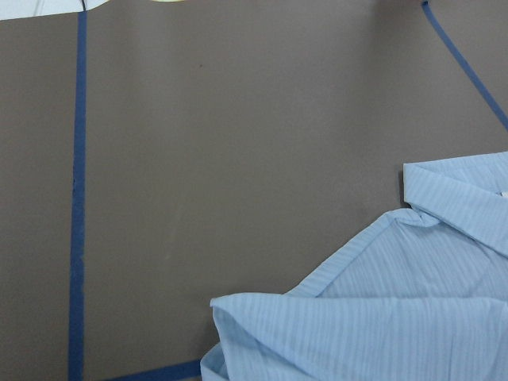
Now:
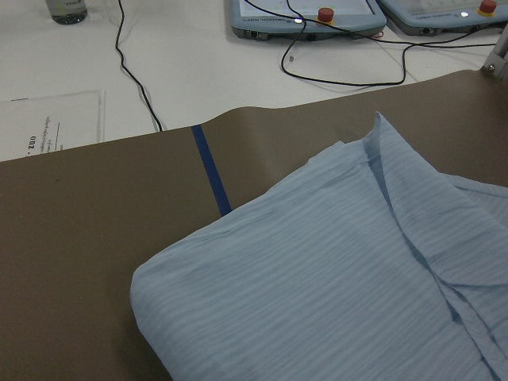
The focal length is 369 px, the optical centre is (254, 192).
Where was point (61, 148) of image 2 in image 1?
out of view
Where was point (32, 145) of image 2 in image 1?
out of view
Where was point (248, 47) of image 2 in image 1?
out of view
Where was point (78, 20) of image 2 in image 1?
out of view
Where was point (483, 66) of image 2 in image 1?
out of view
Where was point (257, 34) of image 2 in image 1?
out of view
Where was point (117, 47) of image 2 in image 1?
out of view
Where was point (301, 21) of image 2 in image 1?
out of view
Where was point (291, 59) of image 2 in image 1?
out of view
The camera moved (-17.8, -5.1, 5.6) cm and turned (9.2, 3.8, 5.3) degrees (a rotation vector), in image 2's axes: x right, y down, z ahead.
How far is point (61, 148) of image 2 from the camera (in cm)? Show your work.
Match in image 1: out of view, so can't triangulate
Depth ≈ 49.7 cm
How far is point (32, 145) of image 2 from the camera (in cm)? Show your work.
Match in image 1: out of view, so can't triangulate
Depth ≈ 49.8 cm
